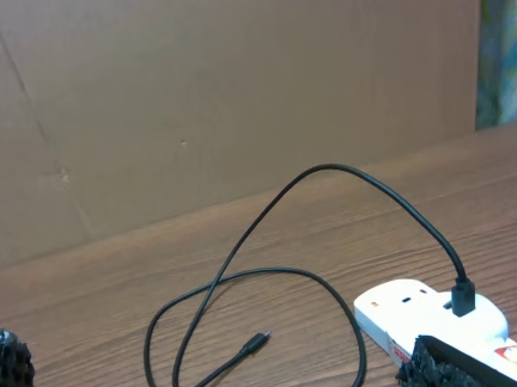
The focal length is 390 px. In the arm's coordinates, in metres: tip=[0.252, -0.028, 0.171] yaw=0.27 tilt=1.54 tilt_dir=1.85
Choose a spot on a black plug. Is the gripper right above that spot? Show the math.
Black plug: at (463, 290)
Spot straight below the gripper: below the image
Gap right in the image ≈ 0.133 m
Gap up in the image ≈ 0.138 m
Image right, in the arm's axes = (cos(yaw), sin(yaw)) = (cos(0.27), sin(0.27)) = (0.964, 0.267)
Image up, in the arm's axes = (-sin(yaw), cos(yaw)) = (-0.267, 0.964)
Move = gap right × image right + gap up × image up = 0.133 × (0.964, 0.267) + 0.138 × (-0.267, 0.964) = (0.091, 0.169) m
Target = tip + move = (0.252, -0.028) + (0.091, 0.169) = (0.343, 0.141) m
Length of the move = √(0.091² + 0.169²) = 0.192 m
Lined up (within 0.02 m)? 0.192 ≥ 0.02, so no
